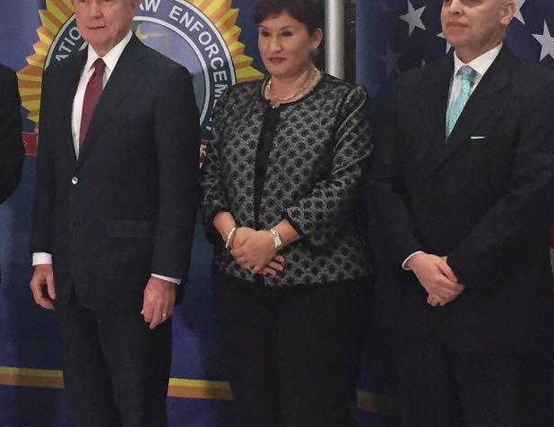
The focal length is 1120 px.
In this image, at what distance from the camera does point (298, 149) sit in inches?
114

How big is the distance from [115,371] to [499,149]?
3.99ft

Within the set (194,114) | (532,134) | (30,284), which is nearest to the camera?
(532,134)

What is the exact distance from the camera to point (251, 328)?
9.75ft

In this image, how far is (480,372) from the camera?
2.71m

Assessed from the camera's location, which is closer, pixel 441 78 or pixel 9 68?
pixel 441 78

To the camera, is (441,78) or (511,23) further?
(511,23)

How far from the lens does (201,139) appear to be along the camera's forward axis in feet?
11.3

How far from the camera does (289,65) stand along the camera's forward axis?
2951 millimetres

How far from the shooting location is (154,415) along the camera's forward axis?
3.13 metres

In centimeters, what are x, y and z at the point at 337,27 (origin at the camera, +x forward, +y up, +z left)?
(361, 59, -19)

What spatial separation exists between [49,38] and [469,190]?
1779 millimetres

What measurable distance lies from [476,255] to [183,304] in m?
1.48

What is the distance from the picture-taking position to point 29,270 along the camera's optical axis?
393cm

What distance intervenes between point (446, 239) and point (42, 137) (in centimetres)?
120

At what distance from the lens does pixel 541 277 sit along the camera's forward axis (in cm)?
273

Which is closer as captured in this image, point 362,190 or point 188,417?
point 362,190

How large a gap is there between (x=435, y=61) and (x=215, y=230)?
76 centimetres

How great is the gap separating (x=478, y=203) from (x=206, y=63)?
135cm

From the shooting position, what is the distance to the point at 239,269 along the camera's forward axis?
9.71 ft

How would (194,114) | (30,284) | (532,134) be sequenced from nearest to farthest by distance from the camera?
(532,134) < (194,114) < (30,284)

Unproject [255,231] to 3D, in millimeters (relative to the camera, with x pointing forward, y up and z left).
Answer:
(2899, -47, 57)

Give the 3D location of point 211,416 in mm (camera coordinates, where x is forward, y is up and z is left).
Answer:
(3871, -709, 229)
